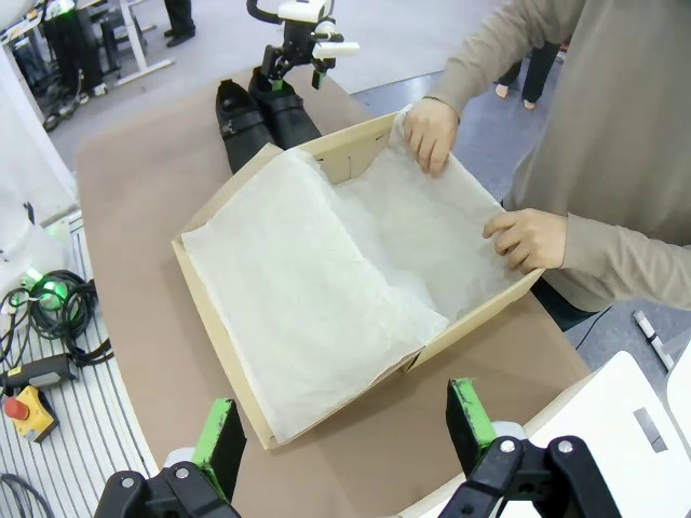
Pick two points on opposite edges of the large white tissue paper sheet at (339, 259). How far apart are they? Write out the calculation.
True span ≈ 41.5 cm
Edge pixels: (231, 338), (464, 170)
Apparent span = √((464 − 231)² + (338 − 170)²) = 287 px
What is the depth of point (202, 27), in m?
2.540
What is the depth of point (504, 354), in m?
0.512
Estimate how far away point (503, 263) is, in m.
0.522
